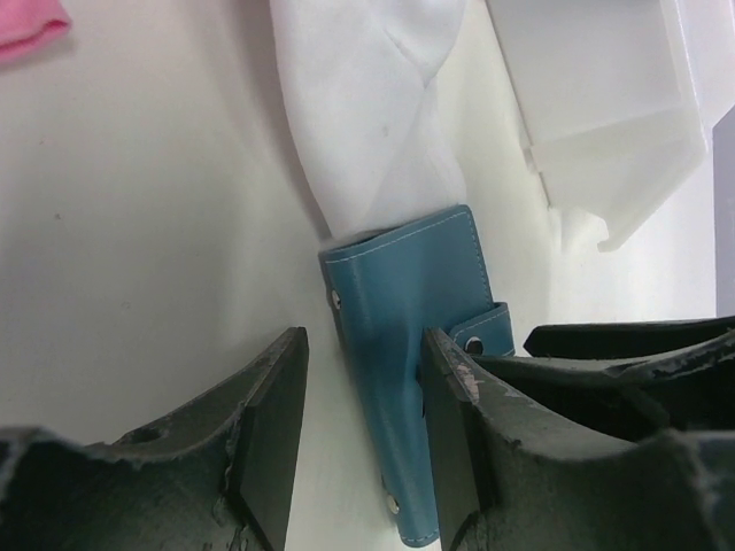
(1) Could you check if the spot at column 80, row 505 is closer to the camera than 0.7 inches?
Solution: No.
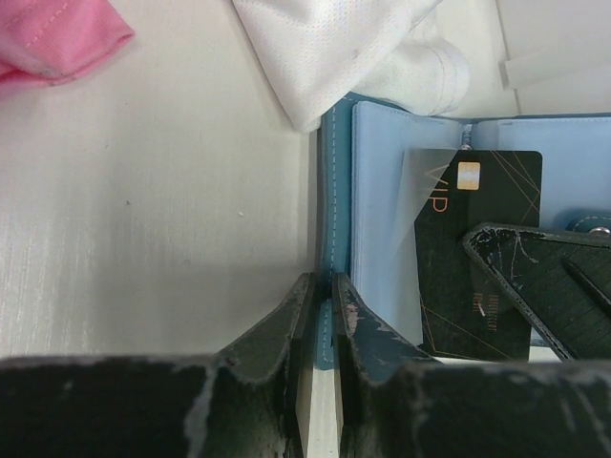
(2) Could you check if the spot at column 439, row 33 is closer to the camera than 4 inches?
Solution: No.
